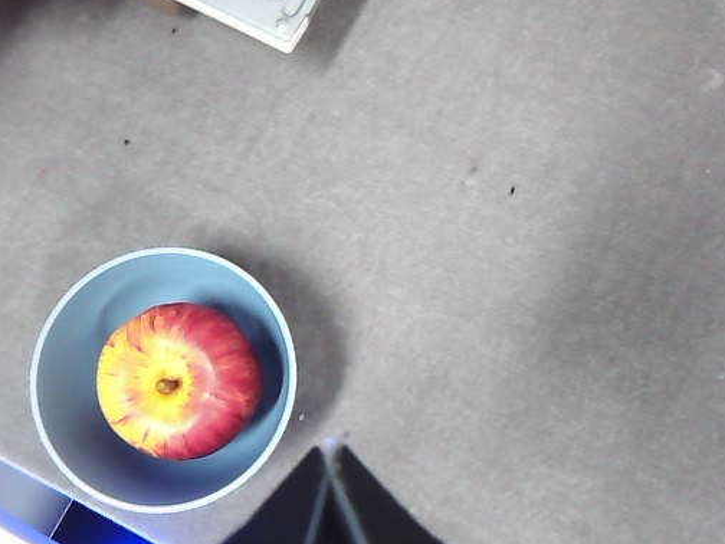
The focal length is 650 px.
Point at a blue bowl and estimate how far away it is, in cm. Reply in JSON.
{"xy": [140, 281], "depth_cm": 32.3}
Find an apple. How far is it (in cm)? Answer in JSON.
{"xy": [179, 372], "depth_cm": 28.6}
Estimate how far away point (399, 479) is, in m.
0.34
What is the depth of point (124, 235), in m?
0.36
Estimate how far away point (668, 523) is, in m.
0.33
